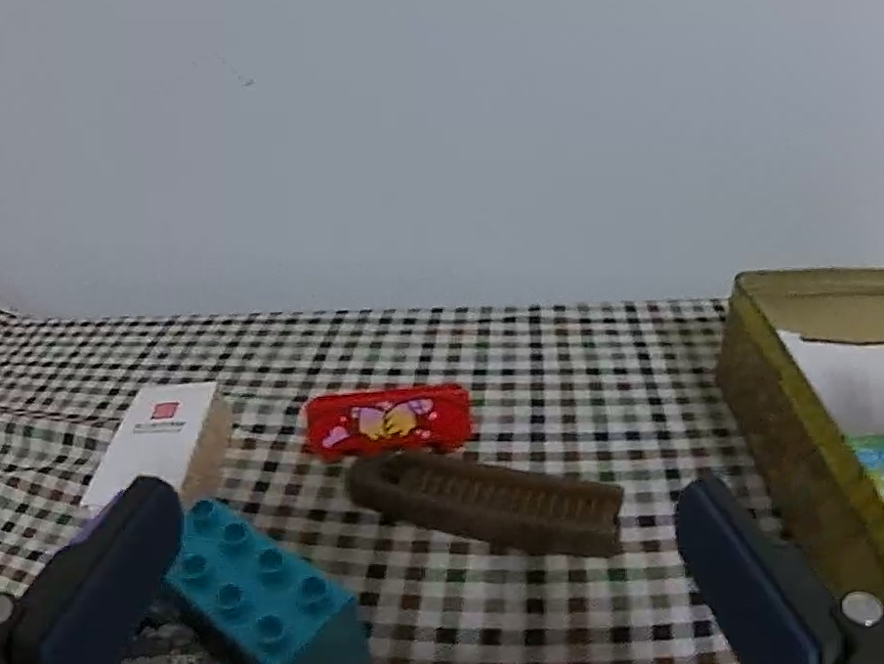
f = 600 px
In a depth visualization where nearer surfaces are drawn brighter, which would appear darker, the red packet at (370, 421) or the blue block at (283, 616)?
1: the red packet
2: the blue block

1

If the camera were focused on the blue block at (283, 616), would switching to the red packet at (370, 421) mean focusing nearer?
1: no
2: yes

1

